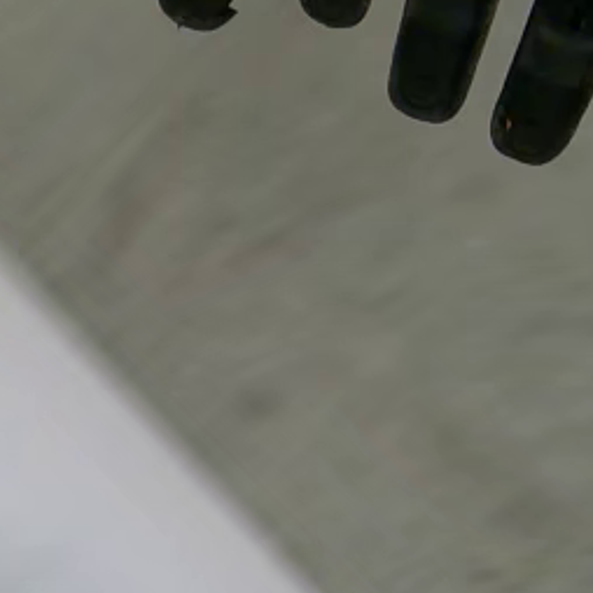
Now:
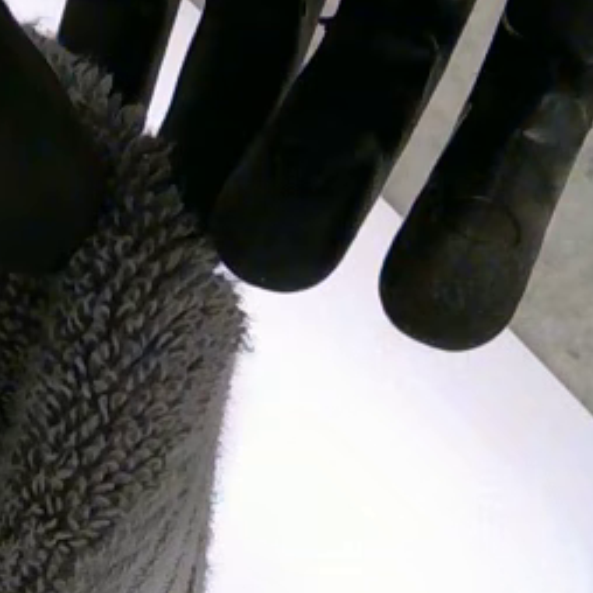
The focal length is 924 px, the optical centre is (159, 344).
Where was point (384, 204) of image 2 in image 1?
out of view
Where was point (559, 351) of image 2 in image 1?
out of view
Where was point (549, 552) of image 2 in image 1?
out of view
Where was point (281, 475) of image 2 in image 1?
out of view
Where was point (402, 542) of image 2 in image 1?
out of view
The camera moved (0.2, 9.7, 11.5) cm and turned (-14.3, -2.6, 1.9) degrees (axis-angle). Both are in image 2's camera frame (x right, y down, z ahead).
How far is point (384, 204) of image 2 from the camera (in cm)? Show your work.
In image 1: out of view, so can't triangulate
Depth by eye ≈ 59.5 cm
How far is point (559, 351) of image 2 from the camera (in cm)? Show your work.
In image 1: out of view, so can't triangulate
Depth by eye ≈ 59.4 cm
